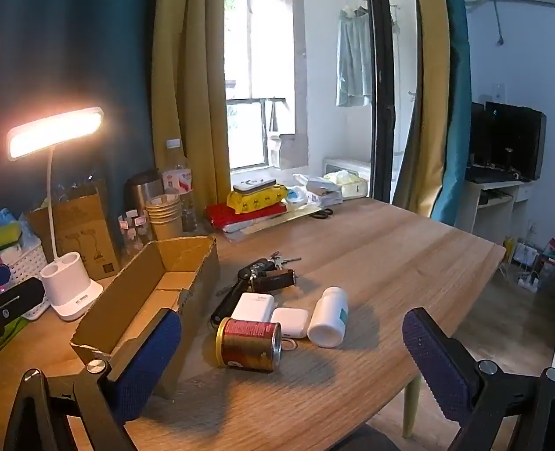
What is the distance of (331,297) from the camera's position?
12.78 inches

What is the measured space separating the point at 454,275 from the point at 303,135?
2.25 m

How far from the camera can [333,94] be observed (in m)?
2.37

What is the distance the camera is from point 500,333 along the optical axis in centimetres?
95.1

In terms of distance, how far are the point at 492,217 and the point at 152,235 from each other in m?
1.58

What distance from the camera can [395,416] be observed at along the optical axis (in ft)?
2.35

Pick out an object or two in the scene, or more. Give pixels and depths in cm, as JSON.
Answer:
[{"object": "table", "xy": [383, 242], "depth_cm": 51.9}, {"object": "white plastic bottle", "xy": [329, 316], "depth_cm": 29.3}, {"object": "cardboard box", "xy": [154, 293], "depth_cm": 40.8}, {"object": "red-and-gold tin can", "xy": [250, 344], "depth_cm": 25.2}]

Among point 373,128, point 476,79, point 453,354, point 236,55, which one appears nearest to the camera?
point 453,354

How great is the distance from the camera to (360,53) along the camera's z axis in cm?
161.0

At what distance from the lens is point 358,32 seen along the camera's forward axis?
155.3cm

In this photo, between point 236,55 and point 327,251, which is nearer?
point 327,251

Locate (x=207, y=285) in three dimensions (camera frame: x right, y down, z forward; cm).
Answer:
(-10.3, 8.7, 37.9)

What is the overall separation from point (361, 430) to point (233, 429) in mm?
123

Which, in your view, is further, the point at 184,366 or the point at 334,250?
the point at 334,250

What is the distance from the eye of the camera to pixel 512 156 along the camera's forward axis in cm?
115.9

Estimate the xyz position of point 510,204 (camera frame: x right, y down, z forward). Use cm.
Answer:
(131.8, -12.6, 111.5)

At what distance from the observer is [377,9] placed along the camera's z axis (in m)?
0.87

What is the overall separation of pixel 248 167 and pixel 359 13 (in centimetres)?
167.2
